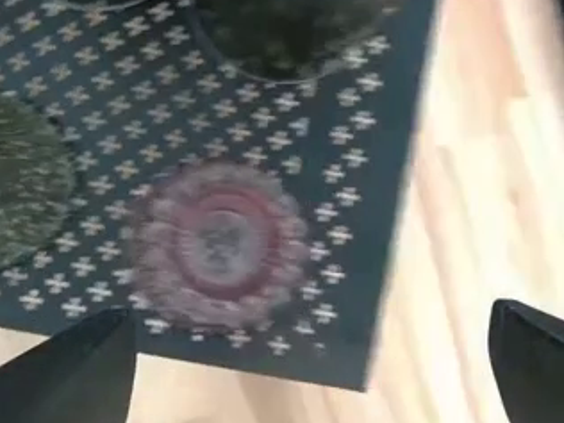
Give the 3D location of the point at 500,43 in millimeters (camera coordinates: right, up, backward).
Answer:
(148, 114, -401)

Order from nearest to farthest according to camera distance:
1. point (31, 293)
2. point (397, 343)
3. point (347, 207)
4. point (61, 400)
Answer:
1. point (61, 400)
2. point (31, 293)
3. point (347, 207)
4. point (397, 343)

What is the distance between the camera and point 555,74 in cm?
40.6

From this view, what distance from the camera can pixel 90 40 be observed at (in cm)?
22.4

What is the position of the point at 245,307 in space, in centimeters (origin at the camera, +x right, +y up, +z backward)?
(-1.5, -3.8, -22.8)

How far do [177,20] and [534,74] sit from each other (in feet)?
0.91

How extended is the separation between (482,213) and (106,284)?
0.27 meters

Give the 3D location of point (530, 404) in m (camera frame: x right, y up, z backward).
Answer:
(0.040, -0.031, -0.094)

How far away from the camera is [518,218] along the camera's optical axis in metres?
0.40

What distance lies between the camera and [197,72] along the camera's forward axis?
0.23m

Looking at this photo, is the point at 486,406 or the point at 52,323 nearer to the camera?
the point at 52,323

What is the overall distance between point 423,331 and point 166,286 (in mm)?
216

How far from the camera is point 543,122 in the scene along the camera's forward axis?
1.322 feet

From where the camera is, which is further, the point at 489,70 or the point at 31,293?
the point at 489,70

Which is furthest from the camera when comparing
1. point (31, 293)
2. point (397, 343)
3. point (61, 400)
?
point (397, 343)

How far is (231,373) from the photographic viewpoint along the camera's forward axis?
360 mm

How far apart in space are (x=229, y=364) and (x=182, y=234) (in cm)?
5.4

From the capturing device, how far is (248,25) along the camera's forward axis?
0.19 m

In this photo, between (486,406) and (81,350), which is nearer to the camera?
(81,350)

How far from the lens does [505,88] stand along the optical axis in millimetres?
400

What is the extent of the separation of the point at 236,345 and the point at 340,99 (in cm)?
10.7

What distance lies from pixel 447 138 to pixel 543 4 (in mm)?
118

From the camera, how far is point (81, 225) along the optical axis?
0.22 meters
